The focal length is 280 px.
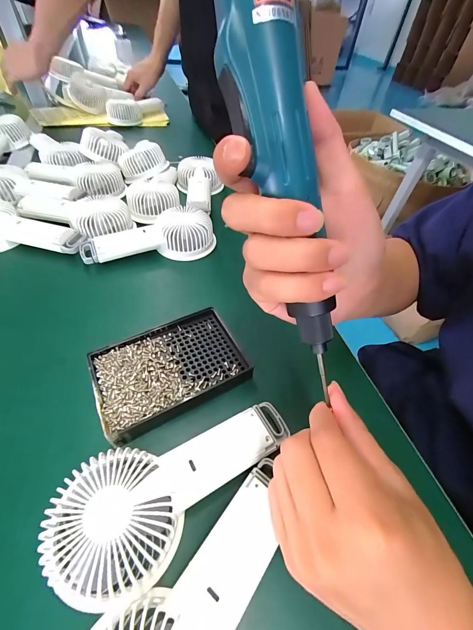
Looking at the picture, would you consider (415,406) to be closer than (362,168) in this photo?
Yes

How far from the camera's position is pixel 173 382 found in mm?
259

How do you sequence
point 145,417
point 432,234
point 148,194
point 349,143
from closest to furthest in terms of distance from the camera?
point 145,417, point 432,234, point 148,194, point 349,143

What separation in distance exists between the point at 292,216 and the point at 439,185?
69.84 inches

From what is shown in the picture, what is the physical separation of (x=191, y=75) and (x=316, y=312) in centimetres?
68.5

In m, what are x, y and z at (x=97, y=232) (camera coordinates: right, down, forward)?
(-0.196, -0.116, 0.386)

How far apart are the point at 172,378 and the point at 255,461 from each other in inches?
4.11

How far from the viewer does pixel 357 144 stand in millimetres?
1654

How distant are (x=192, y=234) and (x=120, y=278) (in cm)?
11.4

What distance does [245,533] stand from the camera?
183mm

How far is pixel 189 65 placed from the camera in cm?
55.9

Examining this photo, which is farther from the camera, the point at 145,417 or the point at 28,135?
the point at 28,135

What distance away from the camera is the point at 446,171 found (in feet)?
4.598

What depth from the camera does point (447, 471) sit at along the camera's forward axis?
0.261 meters

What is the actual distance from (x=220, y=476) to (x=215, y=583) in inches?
2.29

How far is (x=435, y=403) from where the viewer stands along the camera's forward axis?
0.993 ft

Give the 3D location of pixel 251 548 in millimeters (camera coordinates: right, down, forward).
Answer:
(10, 151, 178)

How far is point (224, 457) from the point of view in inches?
8.46

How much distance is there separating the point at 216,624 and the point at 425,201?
176.5 cm

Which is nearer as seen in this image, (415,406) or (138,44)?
(415,406)

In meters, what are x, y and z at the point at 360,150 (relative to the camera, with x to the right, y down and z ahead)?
(0.712, -0.942, 1.577)

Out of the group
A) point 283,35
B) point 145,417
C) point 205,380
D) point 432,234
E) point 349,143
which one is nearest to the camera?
point 283,35

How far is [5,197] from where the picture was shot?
1.419 ft
